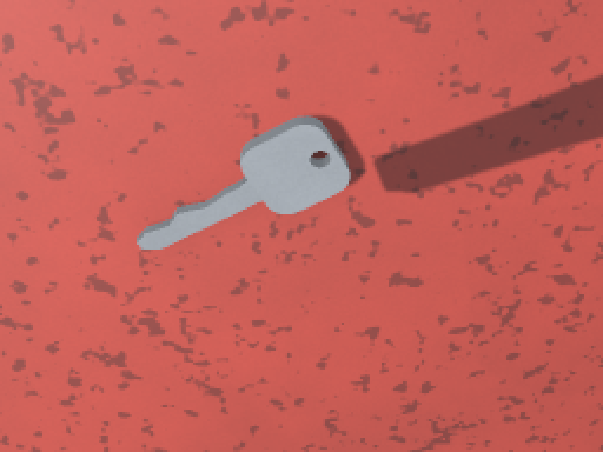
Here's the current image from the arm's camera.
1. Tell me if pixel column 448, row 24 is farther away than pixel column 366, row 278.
no
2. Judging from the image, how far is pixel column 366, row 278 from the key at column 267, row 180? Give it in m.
0.037 m
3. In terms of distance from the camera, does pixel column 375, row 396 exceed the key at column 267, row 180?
yes
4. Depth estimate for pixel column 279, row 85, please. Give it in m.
0.142 m
